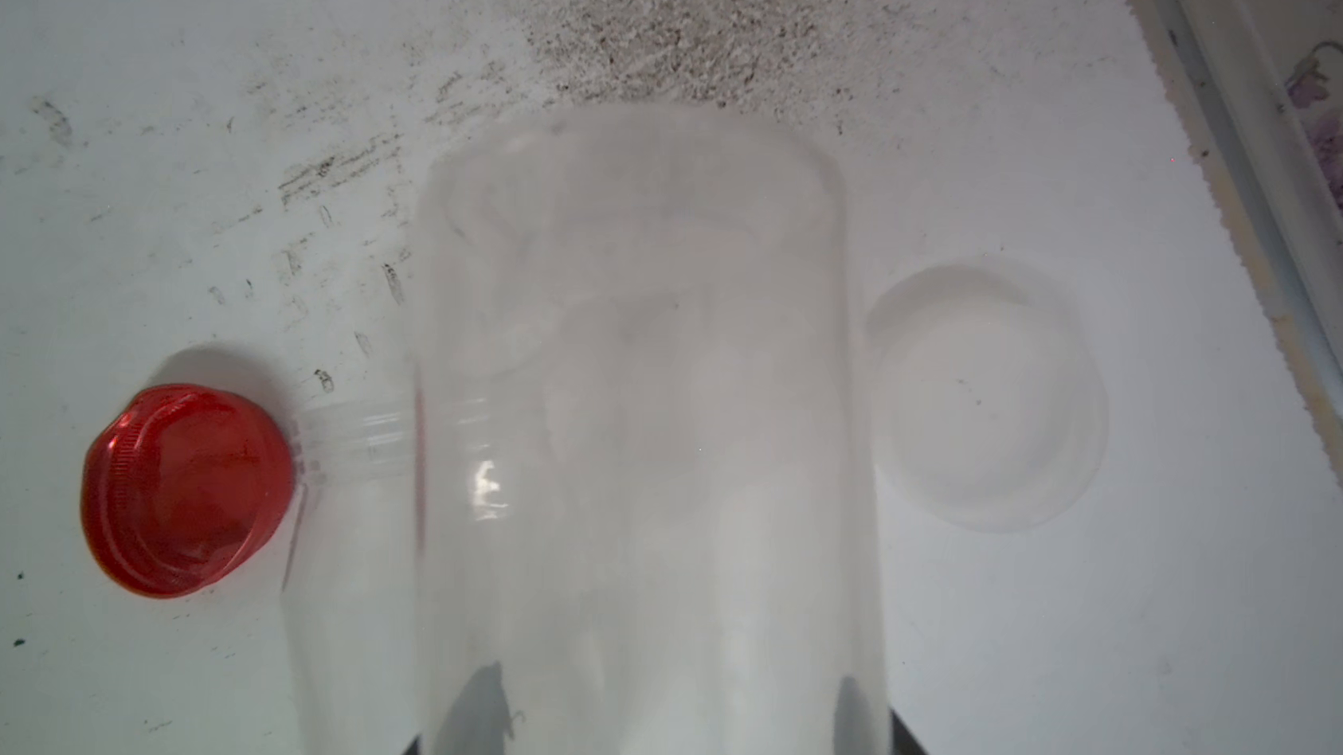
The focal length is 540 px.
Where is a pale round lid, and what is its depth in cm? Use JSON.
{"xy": [990, 418], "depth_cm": 17.5}
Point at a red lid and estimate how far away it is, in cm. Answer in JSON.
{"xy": [188, 465], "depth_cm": 17.9}
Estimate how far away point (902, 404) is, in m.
0.176
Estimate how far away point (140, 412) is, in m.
0.174
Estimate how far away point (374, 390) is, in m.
0.182
